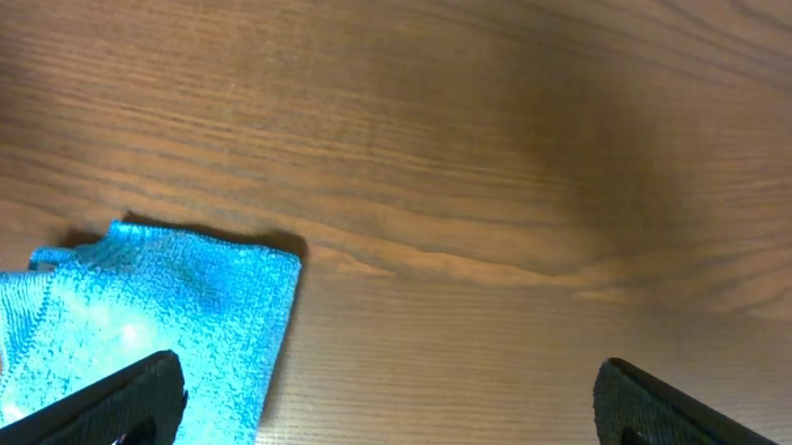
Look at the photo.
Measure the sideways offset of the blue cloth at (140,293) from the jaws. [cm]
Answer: 13.8 cm left.
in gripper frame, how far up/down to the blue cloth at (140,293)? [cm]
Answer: 5.9 cm down.
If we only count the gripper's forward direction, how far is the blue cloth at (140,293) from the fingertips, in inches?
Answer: ~5.1 in.
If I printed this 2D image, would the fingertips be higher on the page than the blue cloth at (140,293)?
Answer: No.
